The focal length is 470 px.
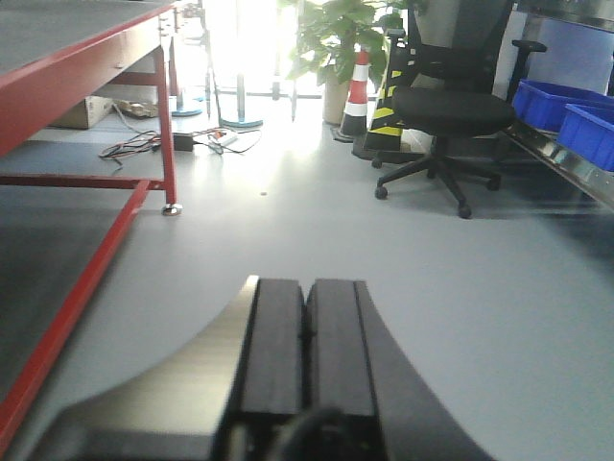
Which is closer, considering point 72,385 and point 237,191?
point 72,385

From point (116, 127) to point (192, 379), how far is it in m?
3.050

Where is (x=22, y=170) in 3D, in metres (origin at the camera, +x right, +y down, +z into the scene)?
(-1.325, -0.174, 2.291)

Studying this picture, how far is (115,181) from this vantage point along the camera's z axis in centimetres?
193.7

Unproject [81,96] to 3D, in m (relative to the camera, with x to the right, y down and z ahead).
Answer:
(-0.422, -0.214, 0.926)

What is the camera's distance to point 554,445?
1.089 metres

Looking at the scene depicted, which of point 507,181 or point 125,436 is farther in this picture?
point 507,181

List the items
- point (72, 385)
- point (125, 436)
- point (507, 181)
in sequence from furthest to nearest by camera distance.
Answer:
point (507, 181) → point (72, 385) → point (125, 436)

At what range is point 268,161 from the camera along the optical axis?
99.53 inches

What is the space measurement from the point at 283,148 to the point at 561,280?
1.569 meters

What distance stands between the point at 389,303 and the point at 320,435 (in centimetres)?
148.6

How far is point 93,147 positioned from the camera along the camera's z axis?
259.1 centimetres

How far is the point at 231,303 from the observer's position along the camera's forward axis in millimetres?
116

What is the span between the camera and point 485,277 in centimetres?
166.6

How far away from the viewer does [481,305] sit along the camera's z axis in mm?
1526

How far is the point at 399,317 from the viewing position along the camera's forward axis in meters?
1.458

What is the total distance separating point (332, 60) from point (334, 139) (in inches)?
21.84

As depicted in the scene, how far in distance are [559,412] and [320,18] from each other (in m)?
2.429

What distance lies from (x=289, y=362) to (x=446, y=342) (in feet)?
4.576

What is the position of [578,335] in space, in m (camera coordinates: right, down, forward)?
(0.833, 0.385, 1.424)

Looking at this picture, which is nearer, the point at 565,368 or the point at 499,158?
the point at 565,368

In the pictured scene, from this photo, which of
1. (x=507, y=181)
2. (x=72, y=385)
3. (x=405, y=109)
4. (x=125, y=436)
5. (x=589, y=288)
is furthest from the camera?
(x=507, y=181)

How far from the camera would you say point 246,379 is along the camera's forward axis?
0.088m
